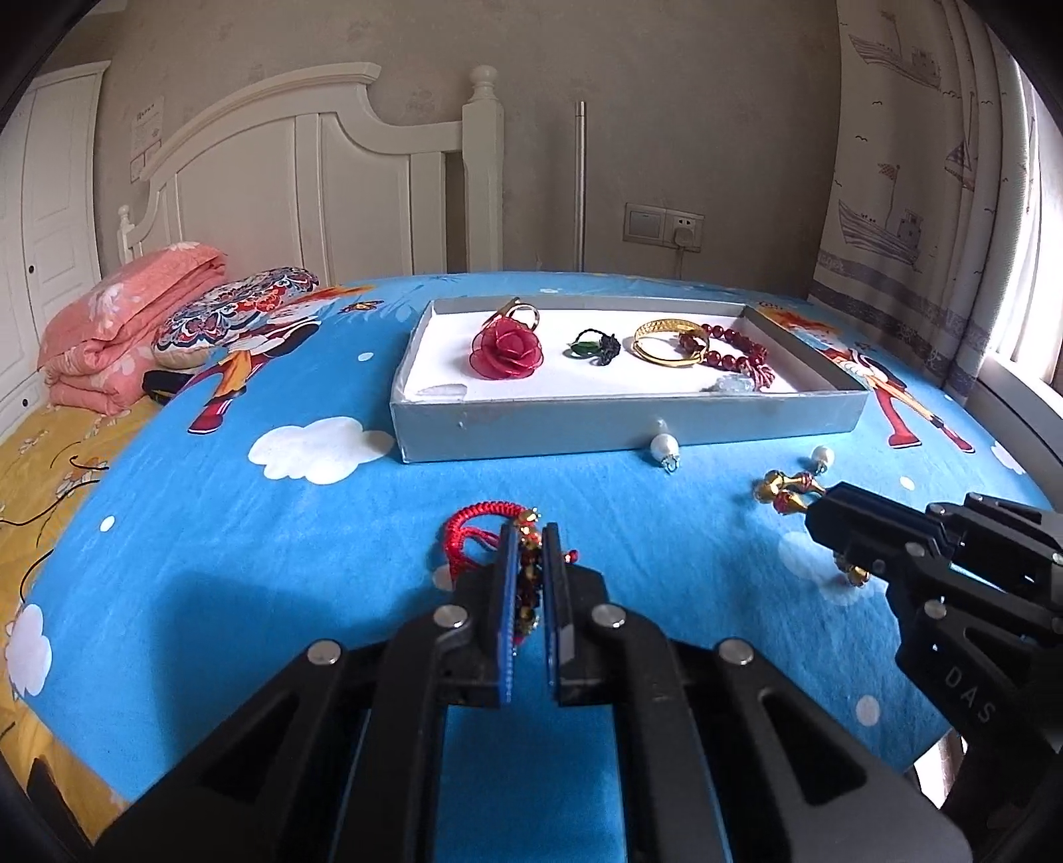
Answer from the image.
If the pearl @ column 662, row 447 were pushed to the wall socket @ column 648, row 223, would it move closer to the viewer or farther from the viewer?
farther
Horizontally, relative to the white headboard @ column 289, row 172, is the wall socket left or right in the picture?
right
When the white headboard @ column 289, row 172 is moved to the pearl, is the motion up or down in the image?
down
